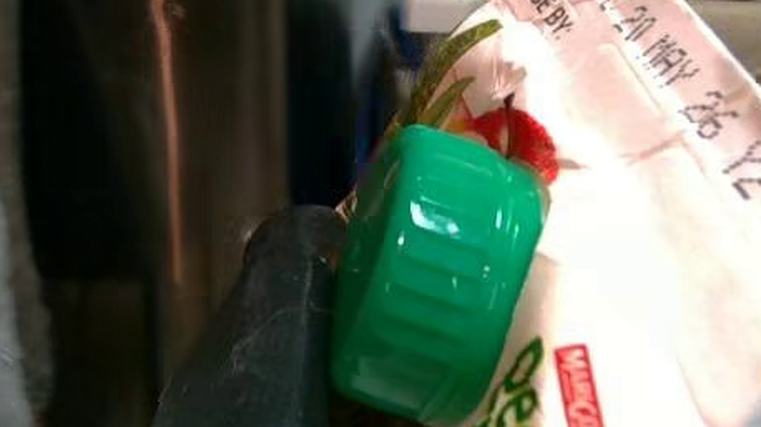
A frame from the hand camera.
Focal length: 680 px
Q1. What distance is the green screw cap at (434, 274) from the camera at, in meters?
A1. 0.062 meters

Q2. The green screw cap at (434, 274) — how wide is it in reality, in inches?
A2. 0.7 inches

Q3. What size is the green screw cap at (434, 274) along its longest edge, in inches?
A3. 1.1 inches

